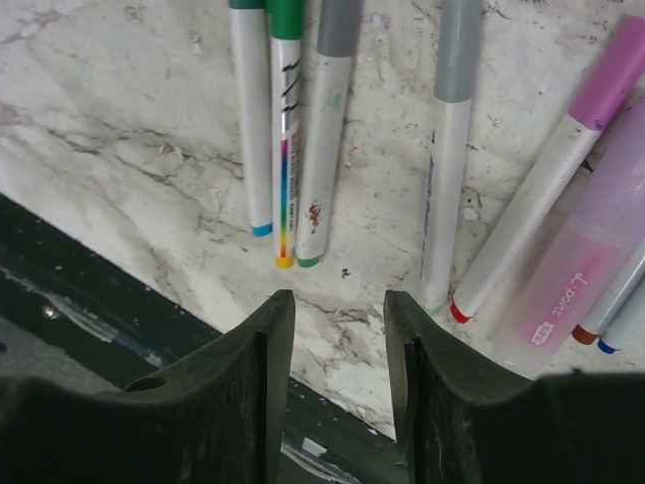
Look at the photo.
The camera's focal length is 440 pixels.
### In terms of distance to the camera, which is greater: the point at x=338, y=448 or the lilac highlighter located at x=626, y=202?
the point at x=338, y=448

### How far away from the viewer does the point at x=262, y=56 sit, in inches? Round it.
6 in

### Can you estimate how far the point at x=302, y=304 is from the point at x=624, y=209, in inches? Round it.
6 in

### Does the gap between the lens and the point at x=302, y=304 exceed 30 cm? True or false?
false

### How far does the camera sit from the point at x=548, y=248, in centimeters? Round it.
15 cm

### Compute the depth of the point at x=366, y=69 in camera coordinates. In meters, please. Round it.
0.15 m

